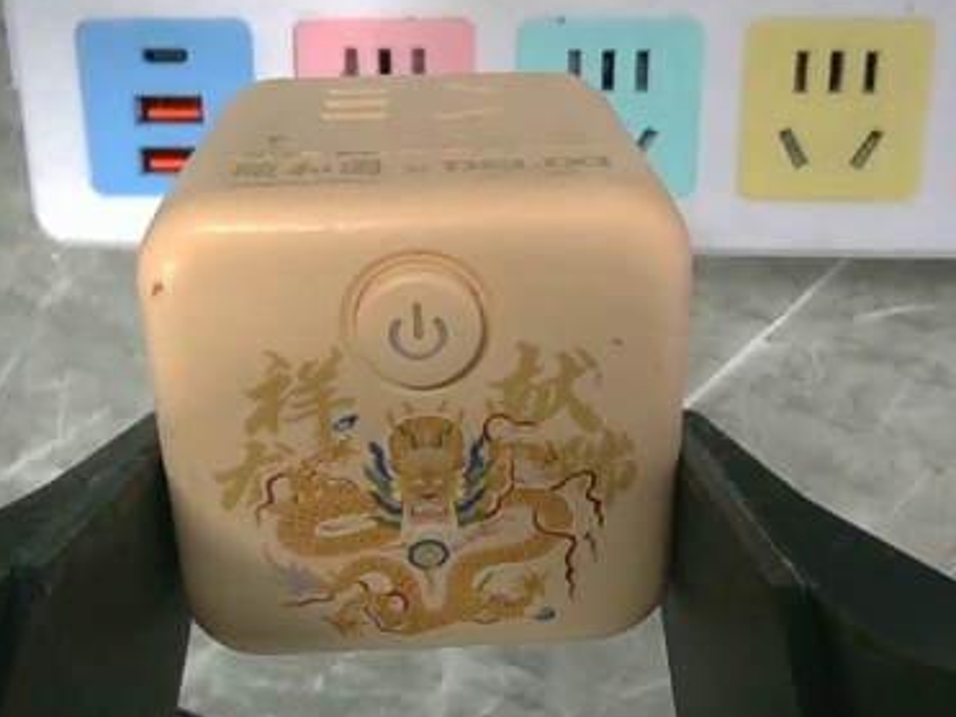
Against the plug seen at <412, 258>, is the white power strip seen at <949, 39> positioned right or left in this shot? Right.
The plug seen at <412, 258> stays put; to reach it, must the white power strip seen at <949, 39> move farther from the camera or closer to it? Closer.
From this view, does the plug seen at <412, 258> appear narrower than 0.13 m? Yes.
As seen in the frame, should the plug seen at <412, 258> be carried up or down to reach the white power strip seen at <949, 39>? Up.
